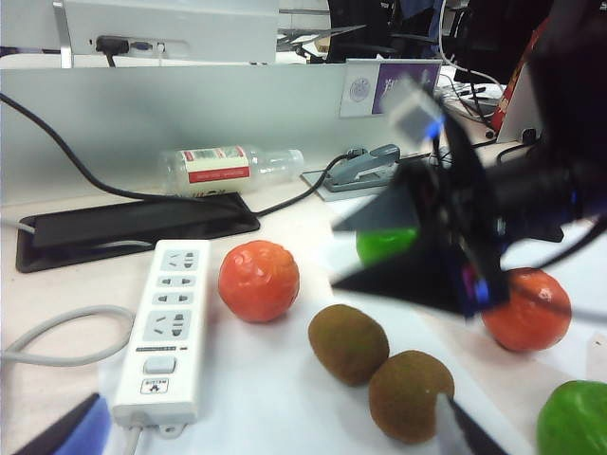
**Question:** Which one, the stapler or the plastic bottle at x=196, y=172, is not the rightmost of the two?
**Answer:** the plastic bottle

**Question:** Is the plastic bottle at x=196, y=172's pixel column index in the image higher than the stapler's?
**Answer:** no

**Question:** With col = 1 - int(2 * x / width), which index would the white power strip get, column 1 or column 0?
**Answer:** column 1

**Question:** If a depth cutoff kept only the closer of the stapler and the white power strip, would the stapler be cut out?
**Answer:** yes

**Question:** After a horizontal flip of this frame, like a selfie preview, where would the white power strip appear: left or right?
**Answer:** right

